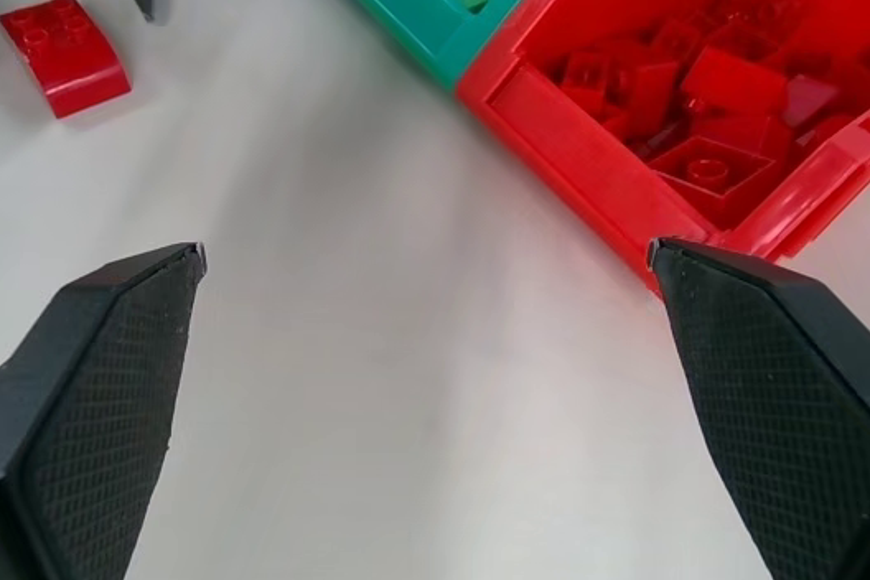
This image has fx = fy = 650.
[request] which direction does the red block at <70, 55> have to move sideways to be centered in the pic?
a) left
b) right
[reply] b) right
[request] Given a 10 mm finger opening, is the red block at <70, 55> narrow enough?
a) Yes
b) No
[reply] b) No
